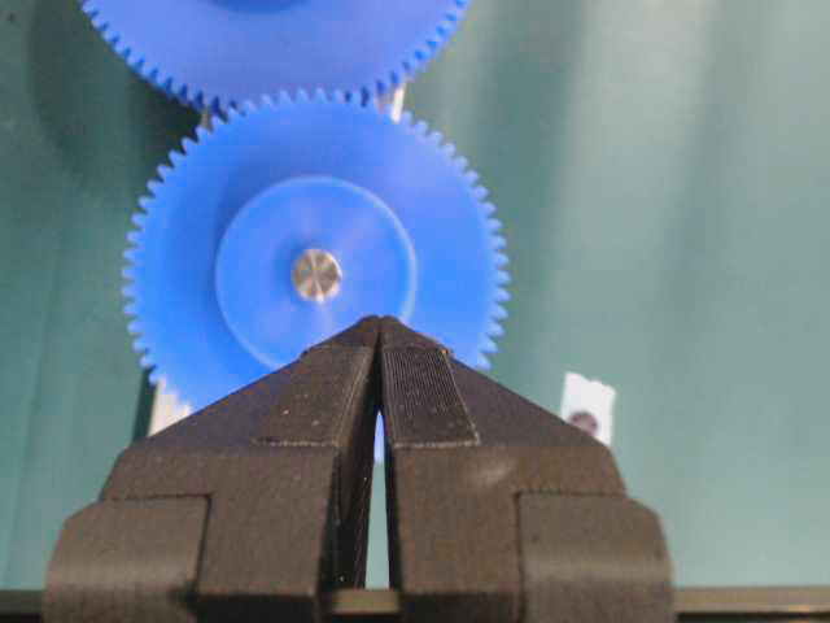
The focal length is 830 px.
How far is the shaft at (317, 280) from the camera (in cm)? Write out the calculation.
Physical size ≈ 1.3 cm
Endpoints: (317, 249), (317, 301)
Apparent size = 301 − 249 = 52 px
Distance from the camera = focal length × physical size ÷ apparent size = 830 × 1.3 ÷ 52 = 20.8 cm
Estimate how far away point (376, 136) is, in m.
0.21
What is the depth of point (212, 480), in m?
0.08
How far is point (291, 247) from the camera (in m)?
0.20
